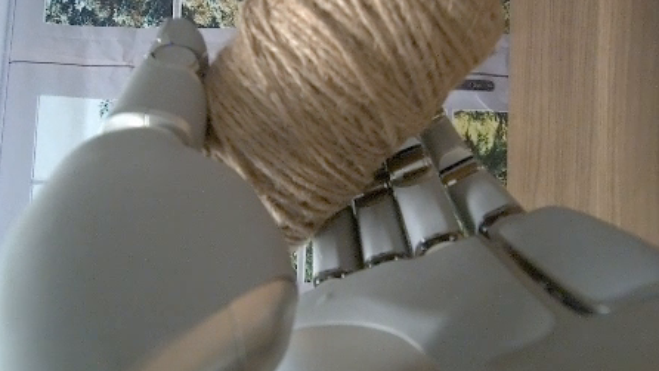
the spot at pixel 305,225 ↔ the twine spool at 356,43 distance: 2.0 inches
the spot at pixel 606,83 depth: 11.2 inches
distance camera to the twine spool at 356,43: 3.3 inches
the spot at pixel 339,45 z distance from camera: 3.3 inches
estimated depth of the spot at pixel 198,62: 3.8 inches
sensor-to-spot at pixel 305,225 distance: 4.1 inches
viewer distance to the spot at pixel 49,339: 1.6 inches
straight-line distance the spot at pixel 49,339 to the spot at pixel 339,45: 3.0 inches
